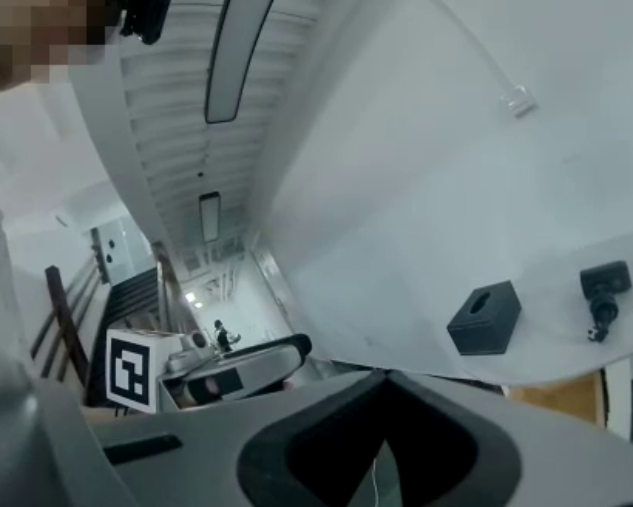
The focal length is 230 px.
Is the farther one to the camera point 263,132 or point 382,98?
point 263,132

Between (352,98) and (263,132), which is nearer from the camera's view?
(352,98)

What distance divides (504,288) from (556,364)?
256mm

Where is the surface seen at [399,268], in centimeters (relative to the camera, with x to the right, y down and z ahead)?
(48.0, 8.6, 131.2)

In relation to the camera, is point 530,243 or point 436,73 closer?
point 530,243

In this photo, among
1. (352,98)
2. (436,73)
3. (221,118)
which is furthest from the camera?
(221,118)

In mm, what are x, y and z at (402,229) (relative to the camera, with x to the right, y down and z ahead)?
(451, -132, 1187)

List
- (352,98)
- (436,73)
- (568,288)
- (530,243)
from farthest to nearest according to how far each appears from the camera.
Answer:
(352,98) → (436,73) → (530,243) → (568,288)

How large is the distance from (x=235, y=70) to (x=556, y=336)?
1615mm

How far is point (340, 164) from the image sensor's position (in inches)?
56.65

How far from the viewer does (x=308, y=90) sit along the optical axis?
1.450 metres

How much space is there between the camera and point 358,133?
47.57 inches

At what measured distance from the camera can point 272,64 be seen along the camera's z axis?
1443 mm

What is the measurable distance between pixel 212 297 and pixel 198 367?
4.893 meters

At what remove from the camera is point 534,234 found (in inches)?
23.85

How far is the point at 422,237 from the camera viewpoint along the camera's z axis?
1089mm

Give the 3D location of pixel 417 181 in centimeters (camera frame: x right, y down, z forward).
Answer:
(45.8, -34.5, 99.8)

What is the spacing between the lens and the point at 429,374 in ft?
4.662

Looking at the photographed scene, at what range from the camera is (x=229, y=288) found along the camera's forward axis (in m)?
4.677

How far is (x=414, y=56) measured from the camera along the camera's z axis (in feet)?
2.522

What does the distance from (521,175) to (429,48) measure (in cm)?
63.9

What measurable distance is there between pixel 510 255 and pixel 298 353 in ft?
3.002

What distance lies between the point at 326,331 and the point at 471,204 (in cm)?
234.7
